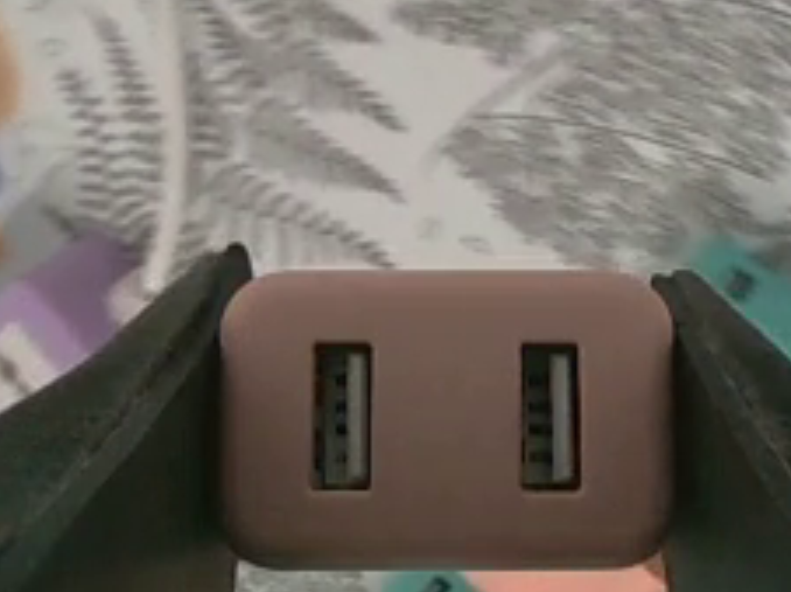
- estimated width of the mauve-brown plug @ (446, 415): 0.025 m
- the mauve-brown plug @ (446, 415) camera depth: 0.114 m
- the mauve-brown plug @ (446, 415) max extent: 0.038 m
